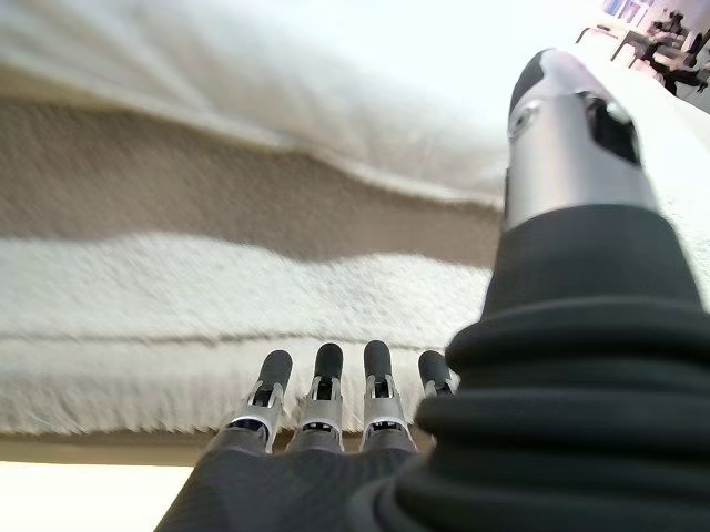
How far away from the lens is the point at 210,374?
8.51 inches

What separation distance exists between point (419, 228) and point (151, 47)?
0.188 metres

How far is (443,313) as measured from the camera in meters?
0.258

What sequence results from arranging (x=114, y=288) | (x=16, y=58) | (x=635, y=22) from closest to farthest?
(x=16, y=58) → (x=114, y=288) → (x=635, y=22)

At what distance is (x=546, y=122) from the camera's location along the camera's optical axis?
6.8 centimetres

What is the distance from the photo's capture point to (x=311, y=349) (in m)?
0.234

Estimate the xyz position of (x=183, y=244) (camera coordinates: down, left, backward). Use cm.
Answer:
(-1.4, 10.2, -21.1)

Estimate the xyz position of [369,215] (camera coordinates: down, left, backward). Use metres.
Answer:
(-0.037, -0.016, -0.244)

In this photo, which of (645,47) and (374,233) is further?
(645,47)

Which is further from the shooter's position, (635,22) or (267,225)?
(635,22)

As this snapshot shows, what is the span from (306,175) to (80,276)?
0.148 meters

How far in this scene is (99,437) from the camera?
0.216m

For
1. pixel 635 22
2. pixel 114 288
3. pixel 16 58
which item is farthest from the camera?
pixel 635 22

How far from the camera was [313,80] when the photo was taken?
18.4 cm

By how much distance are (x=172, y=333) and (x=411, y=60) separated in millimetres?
222

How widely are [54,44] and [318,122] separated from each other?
11.8 centimetres

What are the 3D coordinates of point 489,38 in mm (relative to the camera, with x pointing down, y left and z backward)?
(-163, -100, -243)

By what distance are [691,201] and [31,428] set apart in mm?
540

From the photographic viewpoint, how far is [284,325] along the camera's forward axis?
9.04 inches

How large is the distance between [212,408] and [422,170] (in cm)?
20.4

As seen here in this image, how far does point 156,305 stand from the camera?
208 millimetres

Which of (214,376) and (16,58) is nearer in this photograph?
(16,58)

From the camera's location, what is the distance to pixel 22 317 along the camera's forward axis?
19.2cm
